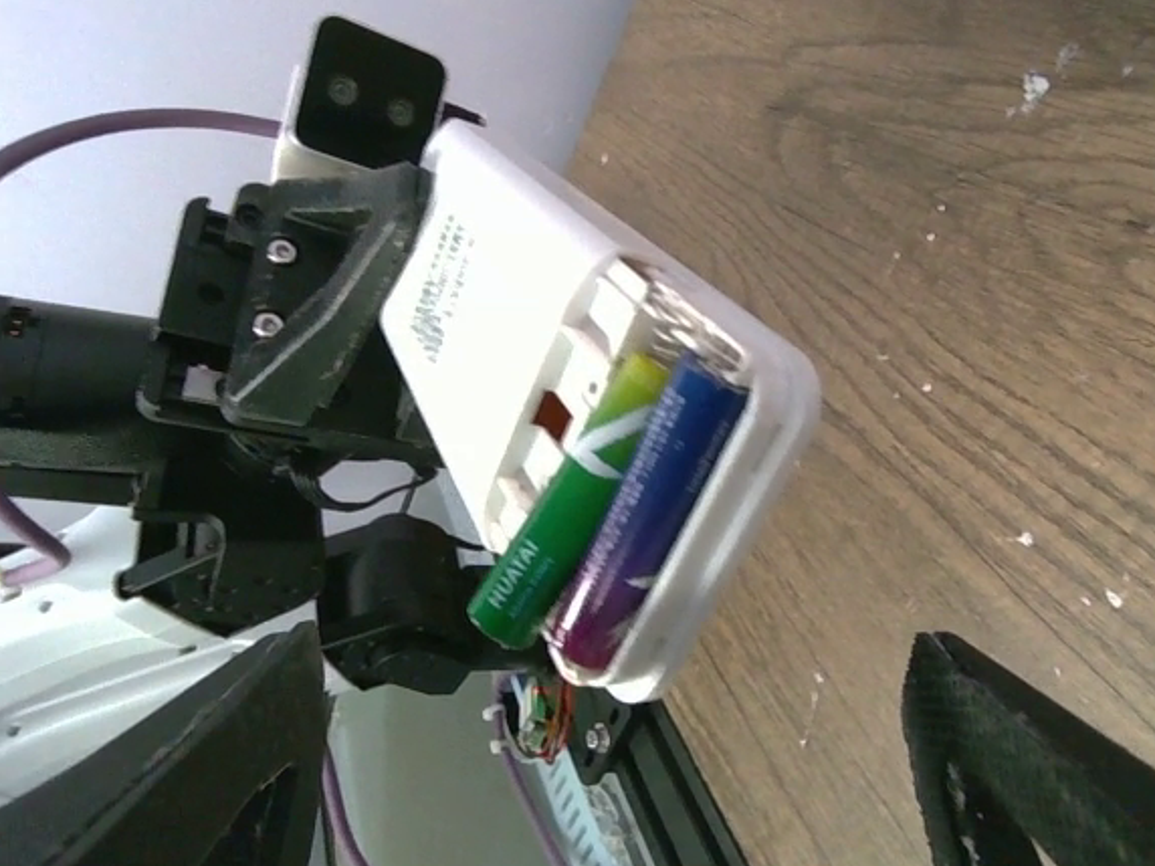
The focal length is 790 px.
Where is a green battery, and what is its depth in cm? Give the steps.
Pixel: (507, 608)
Edges: (491, 638), (662, 364)
Apparent span = √((662 − 491)² + (638 − 364)²) = 323 px
Actual span ≈ 4.3 cm
Distance from the camera = focal length × actual span / apparent span = 790 × 4.3 / 323 = 10.5 cm
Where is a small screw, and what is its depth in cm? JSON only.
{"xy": [269, 323], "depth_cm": 20.0}
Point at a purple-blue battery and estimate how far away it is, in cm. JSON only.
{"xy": [697, 410], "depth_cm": 9.1}
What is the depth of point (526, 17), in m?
0.598
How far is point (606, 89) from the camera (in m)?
0.570
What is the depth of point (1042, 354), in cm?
26.9
